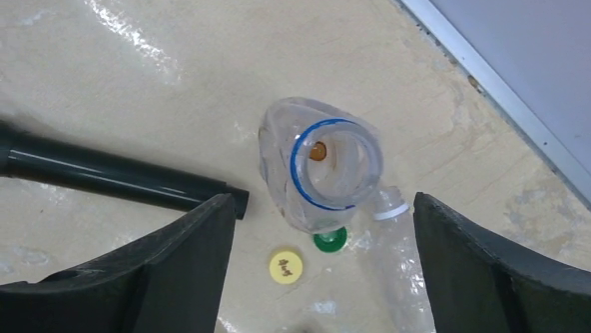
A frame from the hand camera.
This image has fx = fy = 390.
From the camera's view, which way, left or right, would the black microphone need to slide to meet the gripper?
right
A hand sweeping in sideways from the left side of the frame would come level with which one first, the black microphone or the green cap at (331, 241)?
the black microphone
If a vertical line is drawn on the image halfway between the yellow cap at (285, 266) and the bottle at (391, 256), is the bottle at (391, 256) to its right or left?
right
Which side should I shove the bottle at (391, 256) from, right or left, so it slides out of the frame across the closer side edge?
left
